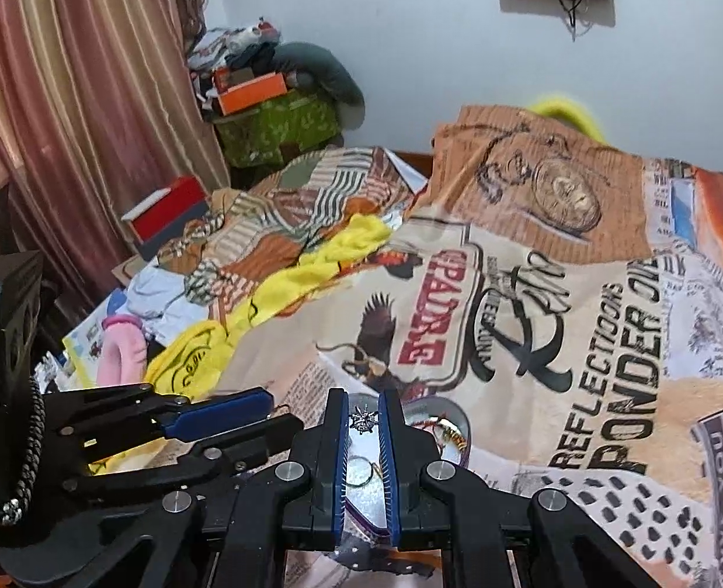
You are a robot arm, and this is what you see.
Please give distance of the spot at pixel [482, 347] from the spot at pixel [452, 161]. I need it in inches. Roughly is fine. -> Around 15 in.
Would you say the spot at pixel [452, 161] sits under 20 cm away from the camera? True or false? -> False.
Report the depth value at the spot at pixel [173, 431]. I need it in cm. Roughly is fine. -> Around 14 cm.
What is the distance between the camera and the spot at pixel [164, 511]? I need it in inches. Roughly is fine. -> Around 2 in.
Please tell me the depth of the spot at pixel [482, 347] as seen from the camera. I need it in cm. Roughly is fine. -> Around 28 cm.
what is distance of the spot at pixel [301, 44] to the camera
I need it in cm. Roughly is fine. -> Around 127 cm.
